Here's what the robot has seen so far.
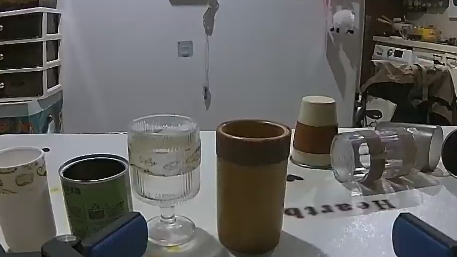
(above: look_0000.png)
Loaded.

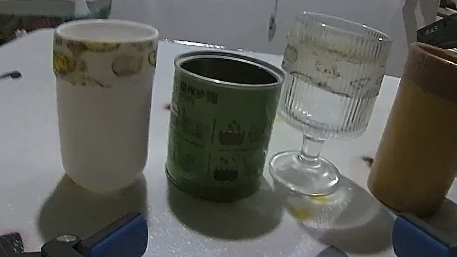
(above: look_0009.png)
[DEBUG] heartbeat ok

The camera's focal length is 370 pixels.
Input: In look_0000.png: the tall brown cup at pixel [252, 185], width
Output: 2.7 inches
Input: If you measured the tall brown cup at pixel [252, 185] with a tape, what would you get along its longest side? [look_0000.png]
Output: 5.5 inches
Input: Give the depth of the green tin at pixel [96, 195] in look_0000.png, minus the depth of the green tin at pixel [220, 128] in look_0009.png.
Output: 3.6 inches
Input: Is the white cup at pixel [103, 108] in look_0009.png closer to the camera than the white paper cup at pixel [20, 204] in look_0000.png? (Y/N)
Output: Y
